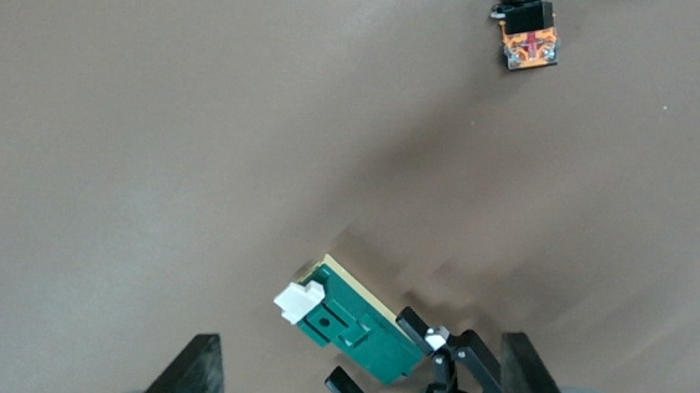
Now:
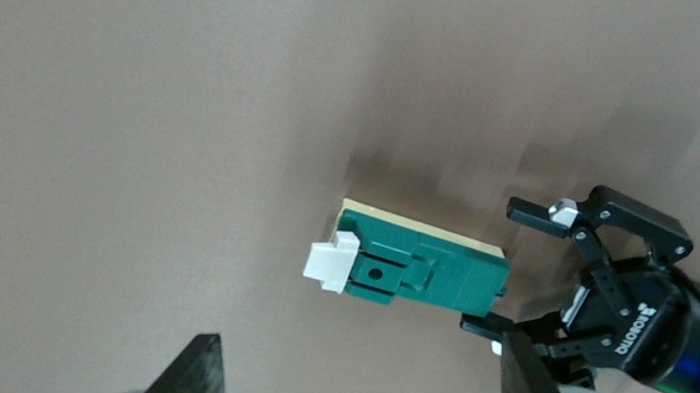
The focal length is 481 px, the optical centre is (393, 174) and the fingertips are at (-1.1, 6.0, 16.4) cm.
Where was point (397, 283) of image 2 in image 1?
[336, 335]
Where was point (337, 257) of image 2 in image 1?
[303, 299]
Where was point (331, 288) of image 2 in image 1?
[288, 318]
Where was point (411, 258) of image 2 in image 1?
[355, 322]
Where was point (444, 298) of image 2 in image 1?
[363, 358]
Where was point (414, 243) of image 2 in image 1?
[361, 312]
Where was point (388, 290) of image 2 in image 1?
[327, 337]
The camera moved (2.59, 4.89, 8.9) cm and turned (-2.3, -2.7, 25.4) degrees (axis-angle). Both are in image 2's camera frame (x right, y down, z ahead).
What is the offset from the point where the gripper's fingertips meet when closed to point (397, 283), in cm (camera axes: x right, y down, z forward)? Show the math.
Same point in image 1: (336, 335)
Lens distortion: small
Without the rotation = (336, 335) rotated by (2.3, 2.7, -25.4) degrees = (428, 318)
Shift in y = 318 − 283 = 35 px
Pixels from centre = 318 − 174 = 144 px
Depth = (focal length × move down − pixels from centre × move ahead) ÷ shift = (481 × 4.89 − 144 × 8.9) ÷ 35 = (2352.09 − 1281.6) ÷ 35 = 1070.49 ÷ 35 = 30.6 cm
Right of the camera = (x − centre x) × depth ÷ focal length = (397 − 393) × 30.6 ÷ 481 = 0.3 cm
Down from the camera = (y − centre y) × depth ÷ focal length = (283 − 174) × 30.6 ÷ 481 = 6.9 cm
Offset = (right, down, depth) − fingertips = (0.3, 6.9, 30.6) − (-1.1, 6.0, 16.4) = (1.4, 0.9, 14.2) cm
Between the fingers? no
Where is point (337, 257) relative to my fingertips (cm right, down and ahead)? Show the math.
Same point in image 1: (303, 299)
Lens distortion: small
Without the rotation = (303, 299) rotated by (2.3, 2.7, -25.4) degrees = (383, 300)
Shift in x = 383 − 337 = 46 px
Pixels from centre = 383 − 393 = -10 px
Depth = (focal length × move right − pixels from centre × move ahead) ÷ shift = (481 × 2.59 − (-10) × 8.9) ÷ 46 = (1245.79 − (-89)) ÷ 46 = 1334.79 ÷ 46 = 29.0 cm
Right of the camera = (x − centre x) × depth ÷ focal length = (337 − 393) × 29.0 ÷ 481 = -3.4 cm
Down from the camera = (y − centre y) × depth ÷ focal length = (257 − 174) × 29.0 ÷ 481 = 5.0 cm
Offset = (right, down, depth) − fingertips = (-3.4, 5.0, 29.0) − (-1.1, 6.0, 16.4) = (-2.3, -1.0, 12.6) cm
Between the fingers? no
